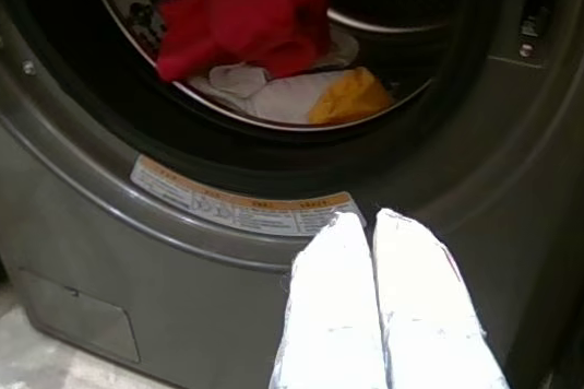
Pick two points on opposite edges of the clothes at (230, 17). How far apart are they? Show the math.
Real size ≈ 17.3 cm
Opposite edges: (163, 21), (326, 13)
Size in the image = √((326 − 163)² + (21 − 13)²) = 163 px
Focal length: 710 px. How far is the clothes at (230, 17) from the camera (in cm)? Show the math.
Depth = focal length × real size ÷ size in the image = 710 × 17.3 ÷ 163 = 75.4 cm
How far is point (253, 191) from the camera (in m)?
0.673
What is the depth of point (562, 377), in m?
0.703
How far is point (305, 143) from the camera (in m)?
0.703
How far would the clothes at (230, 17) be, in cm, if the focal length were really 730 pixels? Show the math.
Depth = focal length × real size ÷ size in the image = 730 × 17.3 ÷ 163 = 77.5 cm
